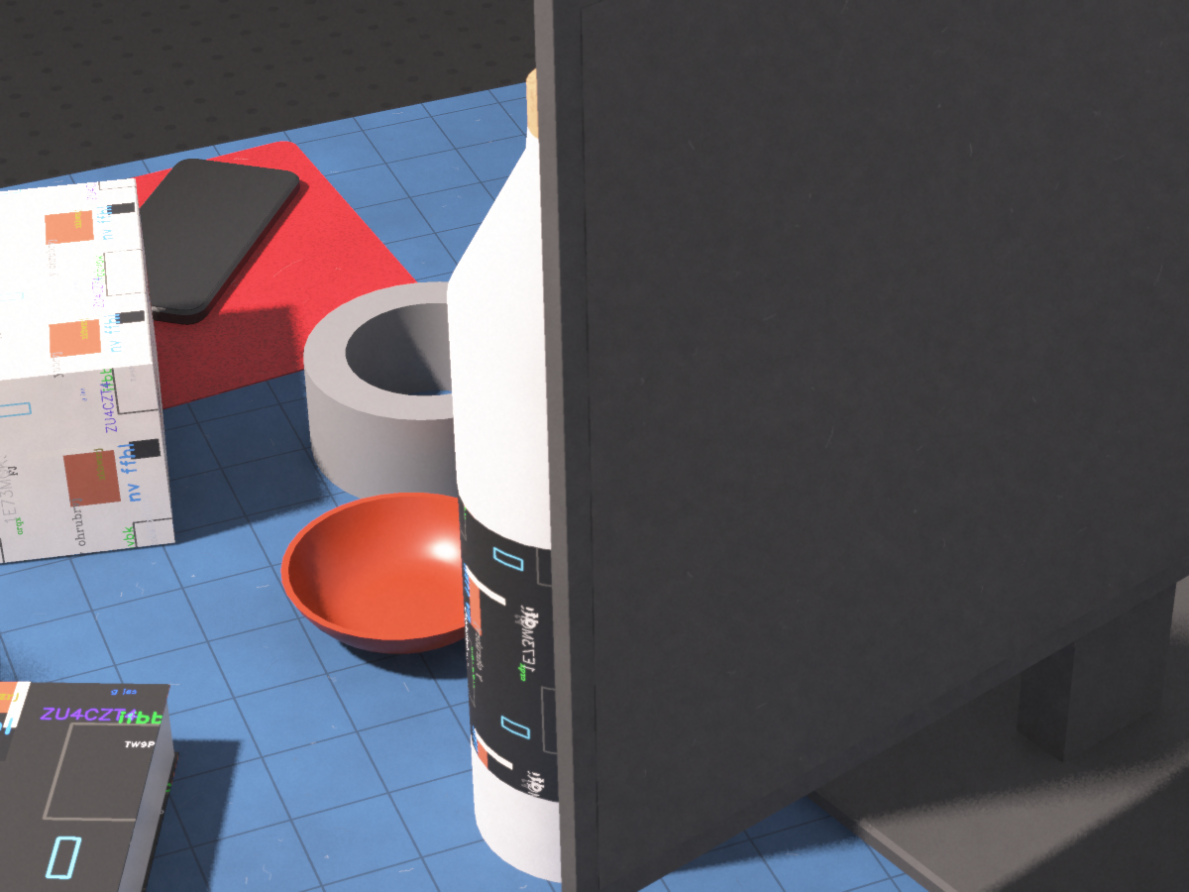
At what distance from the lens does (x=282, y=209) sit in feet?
4.795

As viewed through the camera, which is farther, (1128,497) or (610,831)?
(1128,497)

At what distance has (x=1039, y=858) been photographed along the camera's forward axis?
41.41 inches

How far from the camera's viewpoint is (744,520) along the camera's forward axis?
88.4 centimetres

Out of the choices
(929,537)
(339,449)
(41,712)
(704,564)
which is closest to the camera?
(704,564)

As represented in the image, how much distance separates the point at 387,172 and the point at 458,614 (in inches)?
15.10

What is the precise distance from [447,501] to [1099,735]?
294 mm

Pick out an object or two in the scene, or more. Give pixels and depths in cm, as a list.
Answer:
- bowl [381, 573]: 121.0 cm

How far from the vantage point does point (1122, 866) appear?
104.8 centimetres

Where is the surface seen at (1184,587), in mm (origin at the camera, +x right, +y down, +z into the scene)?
(245, 59, 1183)

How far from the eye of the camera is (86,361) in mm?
1181

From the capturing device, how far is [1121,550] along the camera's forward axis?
1033 mm

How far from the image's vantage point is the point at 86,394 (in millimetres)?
1184

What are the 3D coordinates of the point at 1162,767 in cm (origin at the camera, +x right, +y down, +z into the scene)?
(21.7, 12.3, 109.2)

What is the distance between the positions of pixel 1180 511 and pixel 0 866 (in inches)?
17.58

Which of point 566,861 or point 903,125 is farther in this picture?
point 566,861

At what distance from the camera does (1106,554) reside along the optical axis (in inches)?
40.45

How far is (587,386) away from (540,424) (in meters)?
0.132
